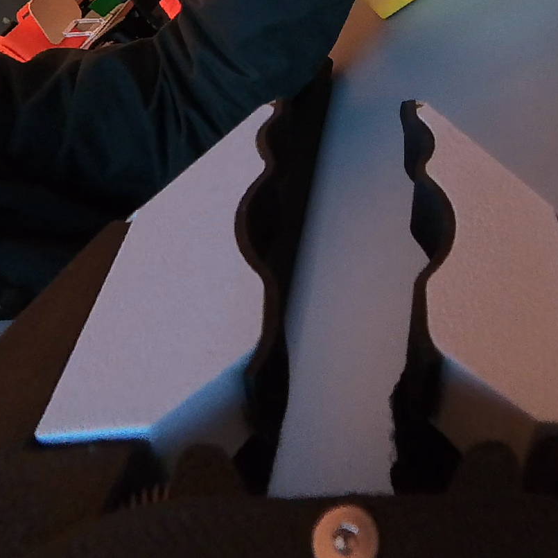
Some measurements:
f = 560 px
1. For this image, determine the depth of the point at column 356, row 381.
25.6 cm
2. Pick the farther one: the point at column 321, row 304 or the point at column 48, row 46.
the point at column 48, row 46
3. Camera distance of the point at column 254, row 232?
9.8 cm
4. The point at column 333, row 512 is how far from the camera?
5.8 cm
5. Give the depth of the point at column 536, row 321 relative to the camera.
7.5 cm
6. Less than 5.3 cm between the lens and the point at column 505, row 256?
no
7. Any idea how far the point at column 333, row 512 is from the point at column 536, row 321?
3.7 cm
